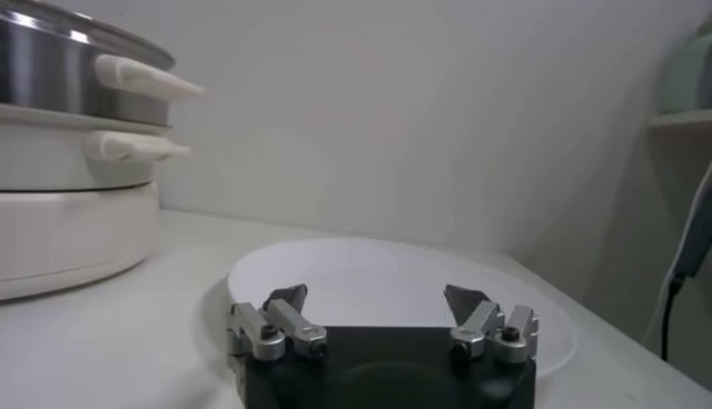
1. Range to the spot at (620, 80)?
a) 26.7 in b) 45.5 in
a
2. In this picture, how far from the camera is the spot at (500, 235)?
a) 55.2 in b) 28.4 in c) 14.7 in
b
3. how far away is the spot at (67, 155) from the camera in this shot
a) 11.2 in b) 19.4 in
a
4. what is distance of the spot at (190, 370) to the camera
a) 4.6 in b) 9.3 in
b
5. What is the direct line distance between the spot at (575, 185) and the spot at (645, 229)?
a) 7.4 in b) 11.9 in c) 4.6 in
a
